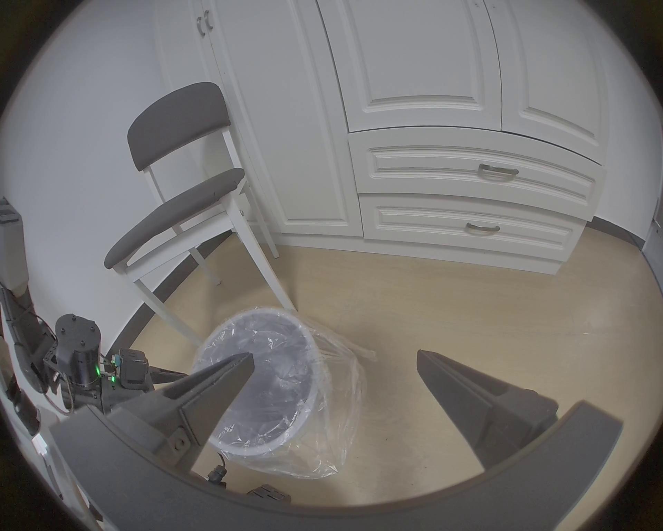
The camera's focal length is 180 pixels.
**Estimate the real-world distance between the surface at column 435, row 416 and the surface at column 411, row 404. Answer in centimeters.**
6.3

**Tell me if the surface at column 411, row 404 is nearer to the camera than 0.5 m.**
Yes.

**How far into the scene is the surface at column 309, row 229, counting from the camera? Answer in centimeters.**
74.6

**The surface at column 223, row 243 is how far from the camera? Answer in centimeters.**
111.5

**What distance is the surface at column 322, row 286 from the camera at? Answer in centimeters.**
64.8

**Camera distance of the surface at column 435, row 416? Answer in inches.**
11.1

